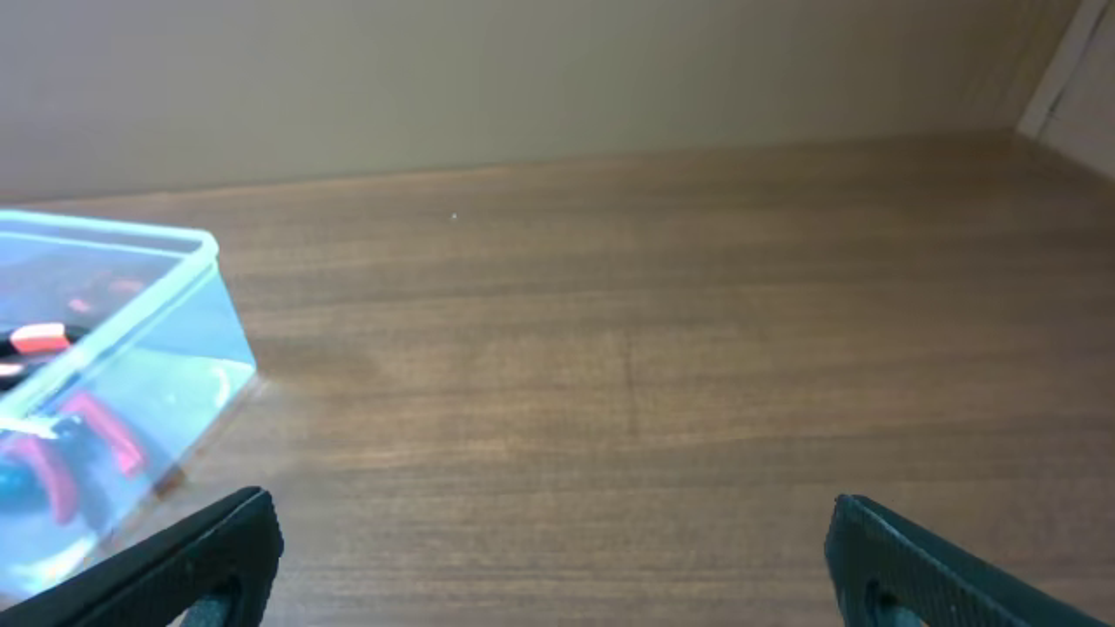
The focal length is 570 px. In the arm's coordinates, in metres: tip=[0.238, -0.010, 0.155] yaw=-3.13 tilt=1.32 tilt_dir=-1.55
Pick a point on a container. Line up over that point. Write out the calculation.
Container: pixel (117, 397)
Spot straight below the gripper: below the image
Error right in the image ≈ -0.220 m
Error up in the image ≈ 0.134 m
Image right, in the arm's axes = (cos(yaw), sin(yaw)) = (cos(-3.13), sin(-3.13)) = (-1.000, -0.012)
Image up, in the arm's axes = (-sin(yaw), cos(yaw)) = (0.012, -1.000)
Move = error right × image right + error up × image up = -0.220 × (-1.000, -0.012) + 0.134 × (0.012, -1.000) = (0.222, -0.131) m
Goal = tip + move = (0.238, -0.010) + (0.222, -0.131) = (0.460, -0.141) m
Length of the move = √(0.222² + (-0.131)²) = 0.258 m
Lined up before the move (within 0.02 m)? 0.258 ≥ 0.02, so no
